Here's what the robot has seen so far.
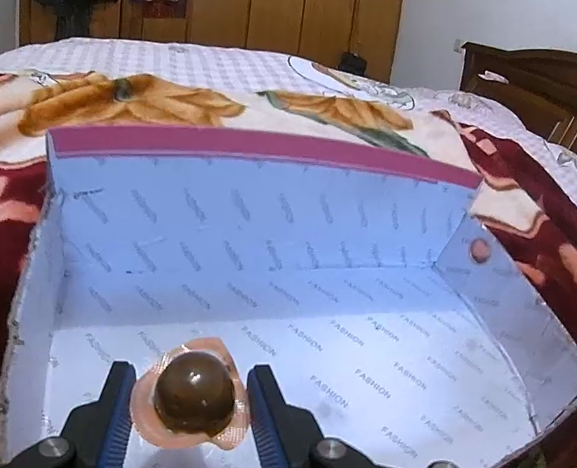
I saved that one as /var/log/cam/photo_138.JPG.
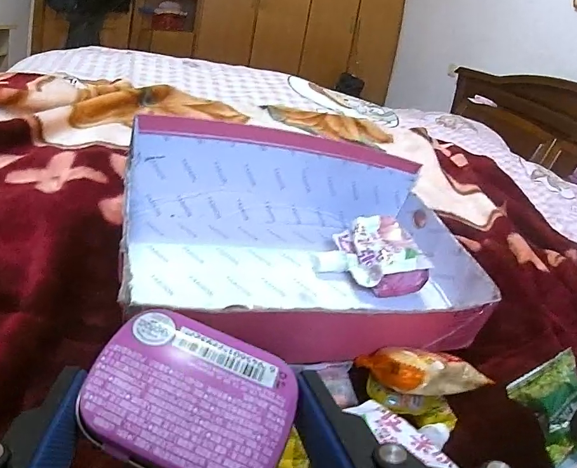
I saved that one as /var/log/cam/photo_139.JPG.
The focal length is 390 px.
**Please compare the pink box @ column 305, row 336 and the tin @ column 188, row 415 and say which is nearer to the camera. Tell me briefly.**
the tin

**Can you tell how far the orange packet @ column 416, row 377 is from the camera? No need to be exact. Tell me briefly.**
Depth: 0.20 meters.

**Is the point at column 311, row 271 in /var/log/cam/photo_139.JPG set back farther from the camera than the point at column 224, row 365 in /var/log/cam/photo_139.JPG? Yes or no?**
Yes

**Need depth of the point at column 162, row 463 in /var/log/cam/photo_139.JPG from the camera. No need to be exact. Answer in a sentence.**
The camera is 0.08 meters from the point at column 162, row 463 in /var/log/cam/photo_139.JPG.

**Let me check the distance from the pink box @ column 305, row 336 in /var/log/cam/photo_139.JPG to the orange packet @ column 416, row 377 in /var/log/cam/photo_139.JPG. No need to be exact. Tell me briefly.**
Around 0.07 meters, point to point.

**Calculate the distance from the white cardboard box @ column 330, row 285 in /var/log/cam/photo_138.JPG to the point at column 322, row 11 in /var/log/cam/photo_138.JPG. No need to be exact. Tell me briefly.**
Estimated: 2.85 meters.

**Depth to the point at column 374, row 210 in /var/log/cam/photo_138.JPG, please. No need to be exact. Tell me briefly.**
Approximately 0.24 meters.

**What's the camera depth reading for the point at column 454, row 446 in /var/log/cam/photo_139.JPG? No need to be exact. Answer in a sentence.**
That's 0.20 meters.

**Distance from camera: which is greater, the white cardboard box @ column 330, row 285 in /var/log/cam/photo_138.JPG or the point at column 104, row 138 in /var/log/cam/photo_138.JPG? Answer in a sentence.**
The white cardboard box @ column 330, row 285 in /var/log/cam/photo_138.JPG is the more distant one.

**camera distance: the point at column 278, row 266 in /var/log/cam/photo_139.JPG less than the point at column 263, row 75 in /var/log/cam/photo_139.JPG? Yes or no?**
Yes

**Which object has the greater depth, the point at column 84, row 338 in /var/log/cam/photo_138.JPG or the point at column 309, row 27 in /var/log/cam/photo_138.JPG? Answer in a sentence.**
The point at column 309, row 27 in /var/log/cam/photo_138.JPG is further.

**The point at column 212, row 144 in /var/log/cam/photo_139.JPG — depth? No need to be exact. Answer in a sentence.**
The camera is 0.30 meters from the point at column 212, row 144 in /var/log/cam/photo_139.JPG.

